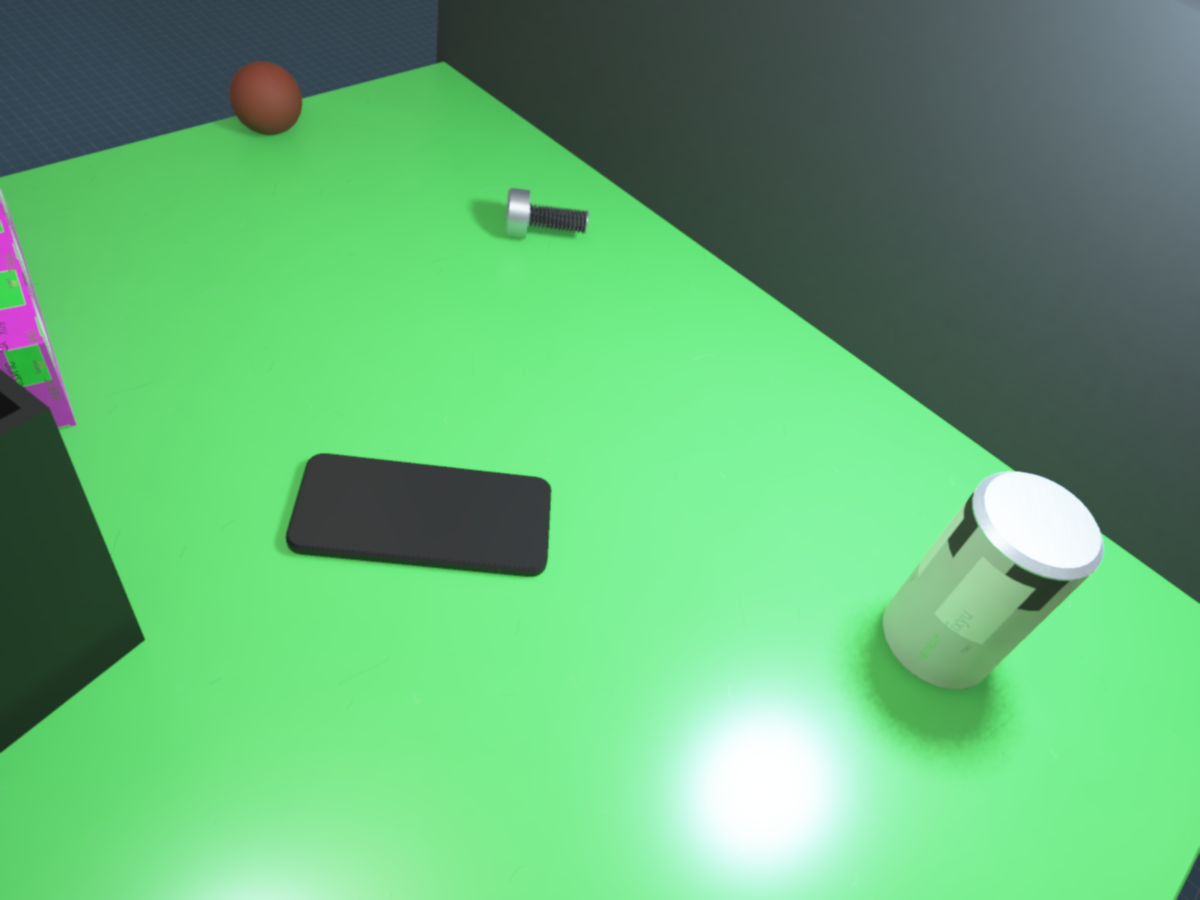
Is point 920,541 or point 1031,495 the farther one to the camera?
point 920,541

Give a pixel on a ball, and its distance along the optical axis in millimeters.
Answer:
(265, 98), 721 millimeters

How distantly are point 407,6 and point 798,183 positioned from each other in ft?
6.93

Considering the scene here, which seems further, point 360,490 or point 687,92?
point 687,92

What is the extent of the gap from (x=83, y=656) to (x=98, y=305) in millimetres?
279

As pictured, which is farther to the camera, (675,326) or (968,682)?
(675,326)

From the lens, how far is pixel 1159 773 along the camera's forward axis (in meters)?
0.50

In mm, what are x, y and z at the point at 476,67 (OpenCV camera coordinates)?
(-118, -365, 864)

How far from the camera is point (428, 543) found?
51.2cm

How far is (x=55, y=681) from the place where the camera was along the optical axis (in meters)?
0.41

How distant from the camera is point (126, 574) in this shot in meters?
0.48

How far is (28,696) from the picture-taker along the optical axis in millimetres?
404

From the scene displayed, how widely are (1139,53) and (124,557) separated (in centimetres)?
60.1

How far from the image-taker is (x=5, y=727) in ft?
1.32

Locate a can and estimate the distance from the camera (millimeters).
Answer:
(991, 579), 443 millimeters

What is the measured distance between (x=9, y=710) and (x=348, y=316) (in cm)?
32.5

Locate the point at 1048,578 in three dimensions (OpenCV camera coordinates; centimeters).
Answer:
(21.2, 6.1, 42.7)

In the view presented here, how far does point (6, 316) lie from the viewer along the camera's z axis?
0.49 meters

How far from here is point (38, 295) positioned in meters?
0.60
